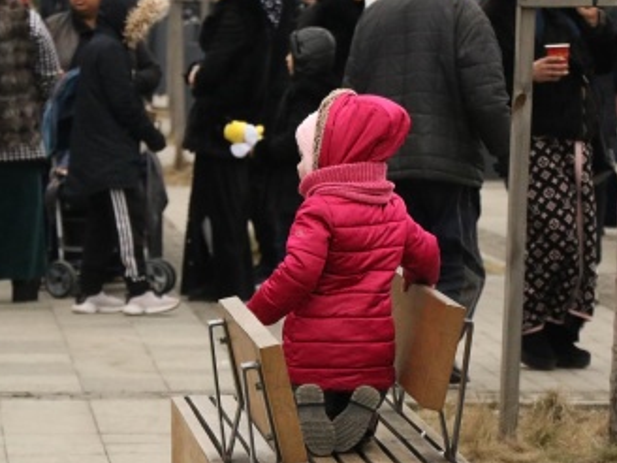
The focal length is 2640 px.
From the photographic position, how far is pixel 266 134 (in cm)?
1349

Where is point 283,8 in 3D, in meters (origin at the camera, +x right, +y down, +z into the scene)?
(-0.13, -1.14, 13.48)

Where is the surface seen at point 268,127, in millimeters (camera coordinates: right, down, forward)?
(-209, -538, 13642)

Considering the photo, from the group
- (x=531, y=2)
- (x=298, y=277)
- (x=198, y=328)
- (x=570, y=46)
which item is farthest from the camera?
(x=198, y=328)

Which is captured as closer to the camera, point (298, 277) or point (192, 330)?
point (298, 277)

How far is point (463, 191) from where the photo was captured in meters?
10.2

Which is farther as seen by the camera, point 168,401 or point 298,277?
point 168,401

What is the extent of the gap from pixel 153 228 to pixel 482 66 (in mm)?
4293

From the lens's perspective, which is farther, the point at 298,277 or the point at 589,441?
the point at 589,441

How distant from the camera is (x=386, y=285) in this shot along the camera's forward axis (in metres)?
6.85

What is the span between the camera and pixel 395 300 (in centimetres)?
734

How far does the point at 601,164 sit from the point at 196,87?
9.27 feet

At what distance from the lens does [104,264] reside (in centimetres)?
1317

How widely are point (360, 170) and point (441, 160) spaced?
3190 mm

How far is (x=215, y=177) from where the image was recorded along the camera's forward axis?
13.4 metres

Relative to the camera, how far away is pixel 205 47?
13.3 metres

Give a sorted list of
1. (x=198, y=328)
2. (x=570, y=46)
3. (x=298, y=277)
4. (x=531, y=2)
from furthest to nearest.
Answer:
(x=198, y=328), (x=570, y=46), (x=531, y=2), (x=298, y=277)

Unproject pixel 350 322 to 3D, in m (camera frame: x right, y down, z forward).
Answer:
(0.11, 0.23, 6.78)

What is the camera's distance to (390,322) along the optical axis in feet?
22.5

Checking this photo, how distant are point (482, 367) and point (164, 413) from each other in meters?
1.84

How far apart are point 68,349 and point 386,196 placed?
505 centimetres

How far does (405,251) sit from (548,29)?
12.5 ft

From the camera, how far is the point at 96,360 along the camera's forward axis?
37.3 feet
